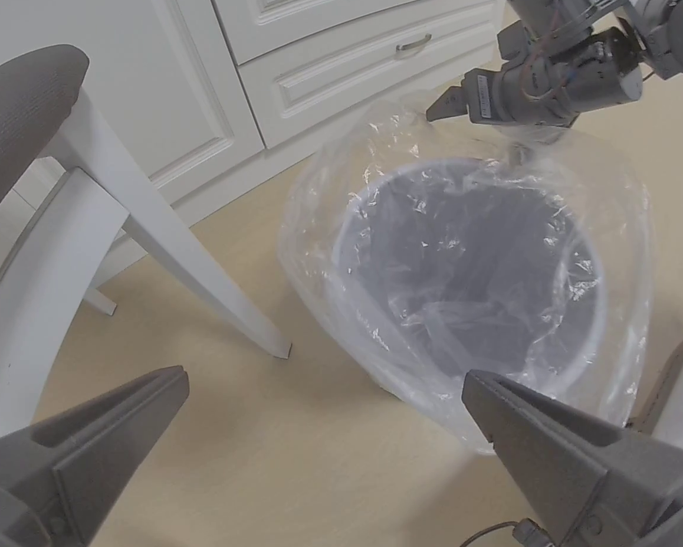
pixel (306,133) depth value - 589 millimetres.
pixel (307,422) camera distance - 406 millimetres.
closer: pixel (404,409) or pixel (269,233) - Pixel (404,409).
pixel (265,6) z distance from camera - 337 millimetres.
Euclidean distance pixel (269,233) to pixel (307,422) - 331 millimetres.
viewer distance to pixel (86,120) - 102 millimetres.
